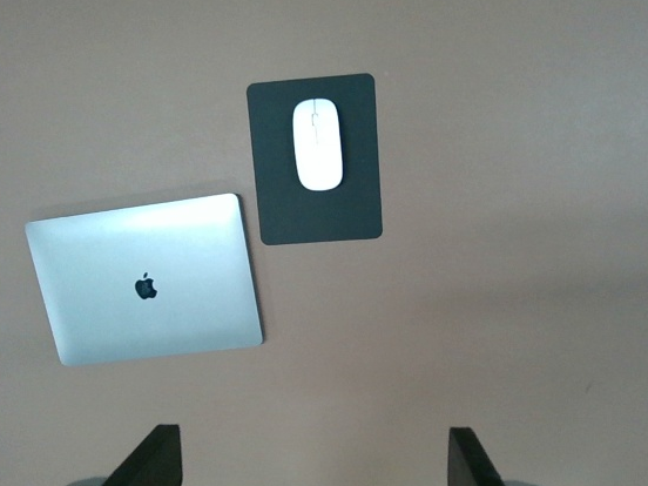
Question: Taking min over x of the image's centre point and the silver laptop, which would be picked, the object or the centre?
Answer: the object

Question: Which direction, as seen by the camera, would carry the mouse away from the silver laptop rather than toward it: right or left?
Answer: right

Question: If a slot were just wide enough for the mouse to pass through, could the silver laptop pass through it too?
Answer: no

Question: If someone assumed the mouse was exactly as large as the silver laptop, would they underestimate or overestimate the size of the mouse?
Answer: overestimate

